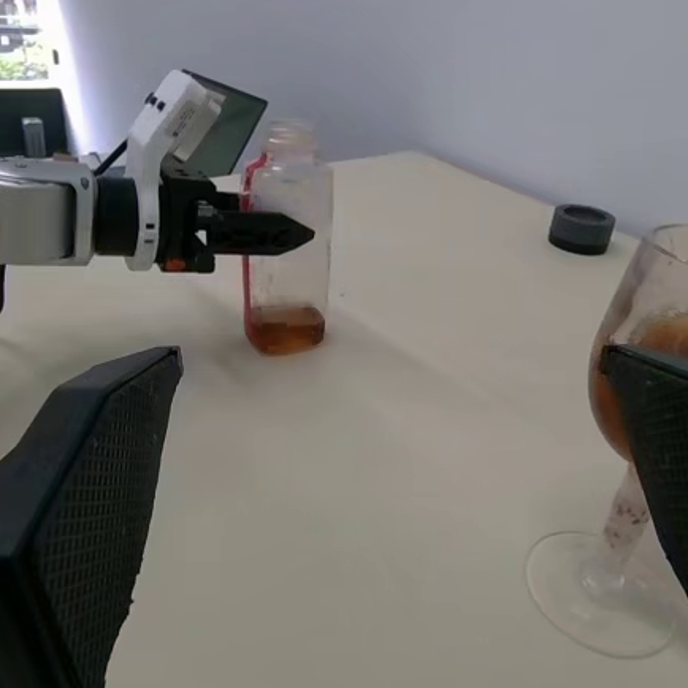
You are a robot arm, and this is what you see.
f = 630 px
- If we keep only the pixel columns to the right of the small dark cap @ 582,229's center, is the drink @ 276,330's center kept?
= no
- If the small dark cap @ 582,229 and the drink @ 276,330 were lined up directly in front of the lens without changing how far each is from it, which would stay fully visible, the small dark cap @ 582,229 or the drink @ 276,330?
= the drink
- A robot must reject the incorrect claim about distance to the camera. Which does it reject: the bottle @ 286,287 is nearer or the small dark cap @ 582,229 is nearer?
= the small dark cap is nearer
- Suppose a coordinate system puts the small dark cap @ 582,229 at a lower x than the bottle @ 286,287. Toward which image side, right or left, does x increase?
= left
